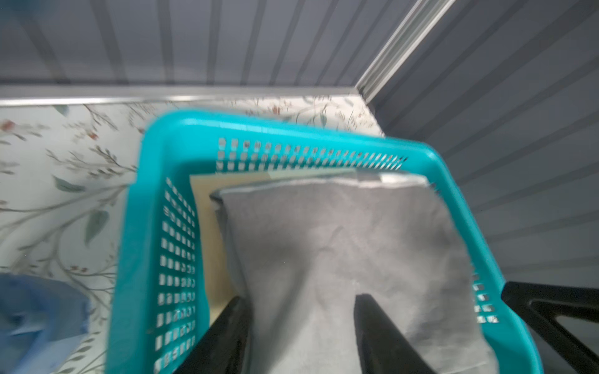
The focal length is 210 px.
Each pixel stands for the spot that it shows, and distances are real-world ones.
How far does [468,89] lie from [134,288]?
0.51m

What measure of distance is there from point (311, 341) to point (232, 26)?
337 mm

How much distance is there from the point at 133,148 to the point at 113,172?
3.3 cm

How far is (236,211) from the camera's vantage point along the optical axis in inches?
6.08

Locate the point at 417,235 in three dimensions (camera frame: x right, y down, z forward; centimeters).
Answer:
(12.3, 4.8, 21.7)

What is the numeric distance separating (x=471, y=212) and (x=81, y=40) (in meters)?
0.63

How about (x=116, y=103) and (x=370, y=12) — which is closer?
(x=116, y=103)

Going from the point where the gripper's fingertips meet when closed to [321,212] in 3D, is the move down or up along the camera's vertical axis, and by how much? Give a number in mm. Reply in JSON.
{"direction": "up", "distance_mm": 29}

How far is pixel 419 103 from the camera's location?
0.44 meters

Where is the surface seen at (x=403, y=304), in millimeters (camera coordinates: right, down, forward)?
(91, 96, 181)

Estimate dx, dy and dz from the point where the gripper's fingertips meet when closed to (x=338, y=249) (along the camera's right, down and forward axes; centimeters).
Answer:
(3.1, -0.2, 7.3)

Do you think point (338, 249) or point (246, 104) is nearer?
point (338, 249)

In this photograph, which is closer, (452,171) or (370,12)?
(370,12)

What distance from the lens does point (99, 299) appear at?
17.5 cm

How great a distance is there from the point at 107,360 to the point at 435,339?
22.5cm

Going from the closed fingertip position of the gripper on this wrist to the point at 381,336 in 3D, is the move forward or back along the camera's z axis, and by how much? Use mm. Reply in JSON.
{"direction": "back", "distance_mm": 28}

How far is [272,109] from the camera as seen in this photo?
13.79 inches

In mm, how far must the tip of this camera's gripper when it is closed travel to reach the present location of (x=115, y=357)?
87

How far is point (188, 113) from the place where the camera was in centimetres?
16.3

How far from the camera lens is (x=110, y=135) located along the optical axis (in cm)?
23.1

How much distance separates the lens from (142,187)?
5.10 inches

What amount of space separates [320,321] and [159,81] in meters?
0.34

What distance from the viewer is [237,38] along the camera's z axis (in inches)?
11.61

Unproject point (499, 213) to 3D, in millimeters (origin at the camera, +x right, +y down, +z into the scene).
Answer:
(357, 47, 371)

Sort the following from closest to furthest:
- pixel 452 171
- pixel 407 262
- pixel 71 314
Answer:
pixel 71 314 < pixel 407 262 < pixel 452 171

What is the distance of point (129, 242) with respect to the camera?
4.56 inches

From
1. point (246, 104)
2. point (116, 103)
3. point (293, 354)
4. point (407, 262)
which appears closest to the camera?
point (293, 354)
